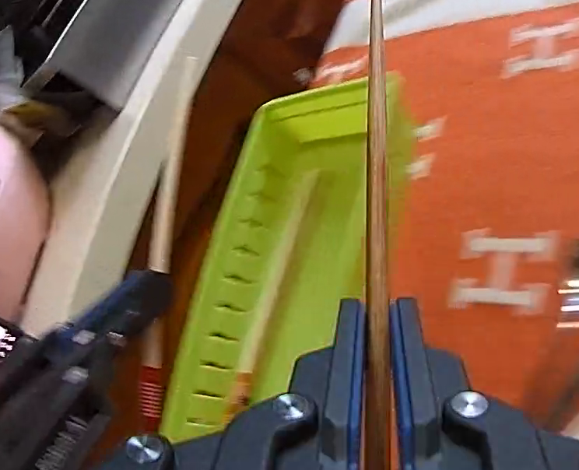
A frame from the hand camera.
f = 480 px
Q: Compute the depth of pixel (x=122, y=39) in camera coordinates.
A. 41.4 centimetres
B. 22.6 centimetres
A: A
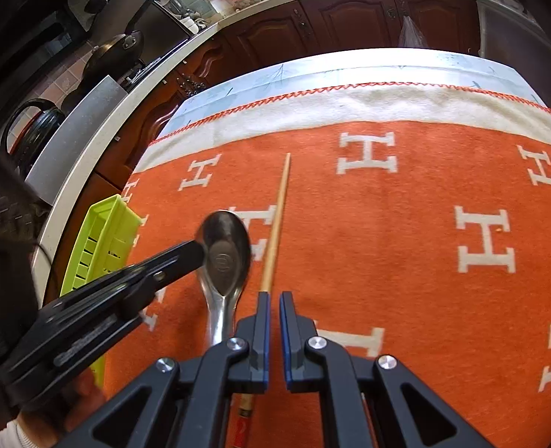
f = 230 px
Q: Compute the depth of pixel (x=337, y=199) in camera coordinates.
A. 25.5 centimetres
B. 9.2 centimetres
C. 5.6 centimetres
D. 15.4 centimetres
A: D
